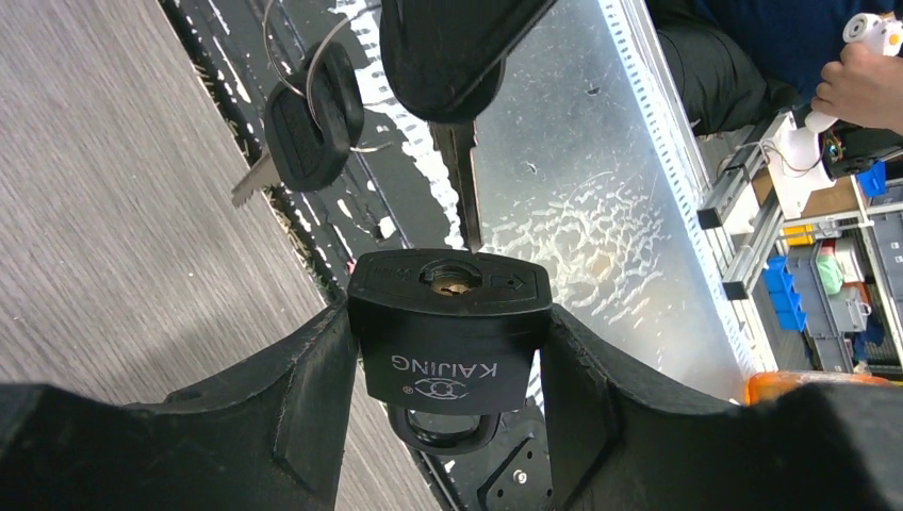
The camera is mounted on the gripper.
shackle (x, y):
(442, 431)
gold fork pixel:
no gold fork in this image
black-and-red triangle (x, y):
black-and-red triangle not visible
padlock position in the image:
(449, 330)
